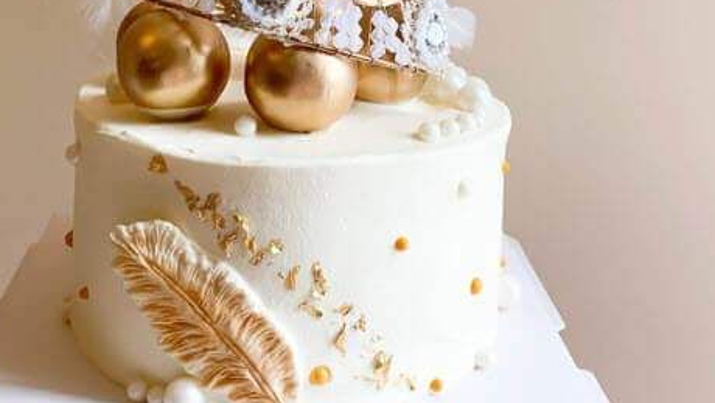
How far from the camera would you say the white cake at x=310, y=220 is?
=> Approximately 66.5 cm
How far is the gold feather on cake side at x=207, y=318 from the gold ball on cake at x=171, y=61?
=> Approximately 9.5 cm
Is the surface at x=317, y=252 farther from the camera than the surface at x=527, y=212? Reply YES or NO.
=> NO
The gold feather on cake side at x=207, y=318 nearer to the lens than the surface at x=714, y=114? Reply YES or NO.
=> YES
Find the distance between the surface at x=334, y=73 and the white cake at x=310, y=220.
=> Approximately 5.7 cm
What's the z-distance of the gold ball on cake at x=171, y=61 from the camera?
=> Approximately 69.5 cm
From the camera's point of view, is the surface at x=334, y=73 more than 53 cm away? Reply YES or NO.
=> YES
